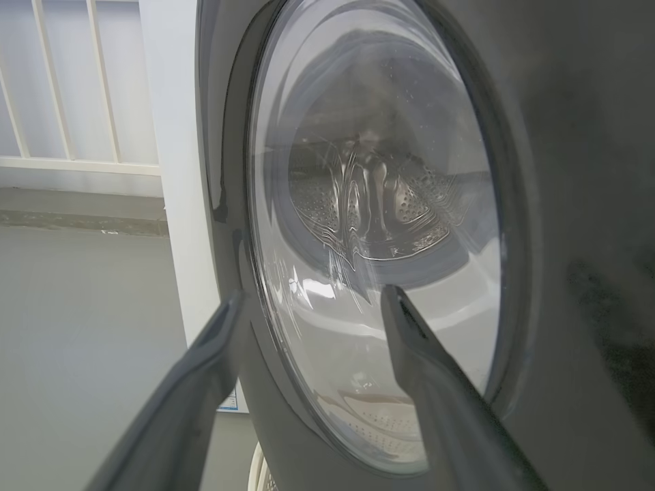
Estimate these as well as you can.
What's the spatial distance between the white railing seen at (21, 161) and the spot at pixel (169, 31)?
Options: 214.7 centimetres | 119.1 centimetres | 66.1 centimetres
119.1 centimetres
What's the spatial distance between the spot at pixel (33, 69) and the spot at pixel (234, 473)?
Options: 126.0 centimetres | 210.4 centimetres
126.0 centimetres
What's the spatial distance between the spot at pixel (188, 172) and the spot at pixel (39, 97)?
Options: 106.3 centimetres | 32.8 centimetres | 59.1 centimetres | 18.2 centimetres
106.3 centimetres
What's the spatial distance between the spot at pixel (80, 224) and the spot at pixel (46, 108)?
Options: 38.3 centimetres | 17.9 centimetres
38.3 centimetres
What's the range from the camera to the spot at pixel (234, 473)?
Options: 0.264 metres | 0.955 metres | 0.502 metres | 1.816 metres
0.502 metres
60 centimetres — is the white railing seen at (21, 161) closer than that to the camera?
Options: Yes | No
No
